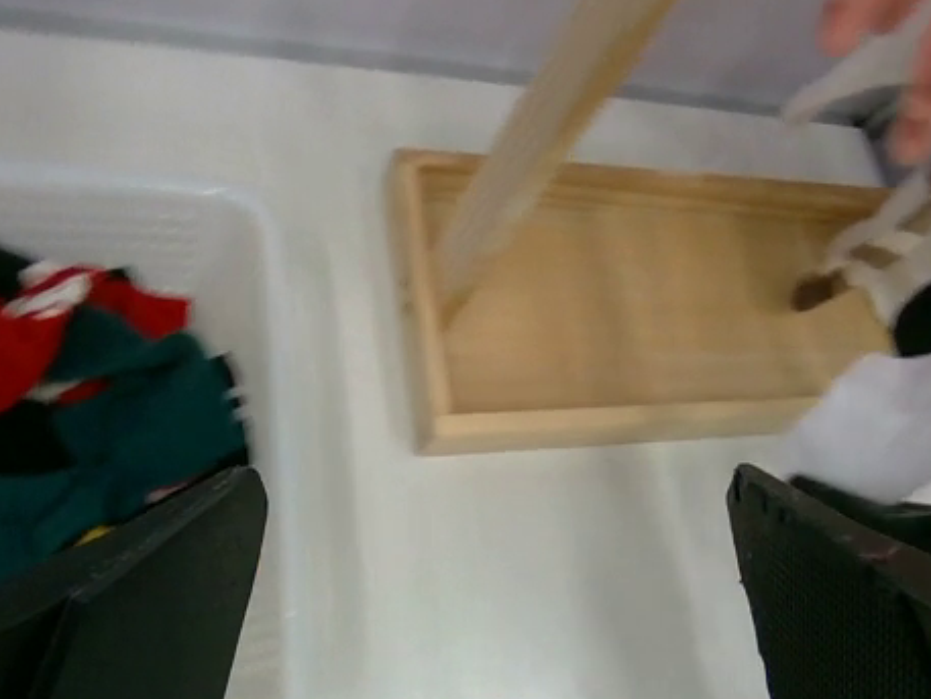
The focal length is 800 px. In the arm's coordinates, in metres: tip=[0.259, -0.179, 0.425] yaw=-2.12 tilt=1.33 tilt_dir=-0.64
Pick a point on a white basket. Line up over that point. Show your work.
White basket: pixel (198, 241)
Where the gripper would land: (291, 657)
Error right in the image ≈ -0.086 m
Error up in the image ≈ 0.263 m
Image right, in the arm's axes = (cos(yaw), sin(yaw)) = (cos(-2.12), sin(-2.12)) = (-0.522, -0.853)
Image up, in the arm's axes = (-sin(yaw), cos(yaw)) = (0.853, -0.522)
Move = error right × image right + error up × image up = -0.086 × (-0.522, -0.853) + 0.263 × (0.853, -0.522) = (0.269, -0.064) m
Goal = tip + move = (0.259, -0.179) + (0.269, -0.064) = (0.528, -0.243) m
Distance to move = √(0.269² + (-0.064)²) = 0.277 m
Lined up already (within 0.02 m)? 0.277 ≥ 0.02, so no
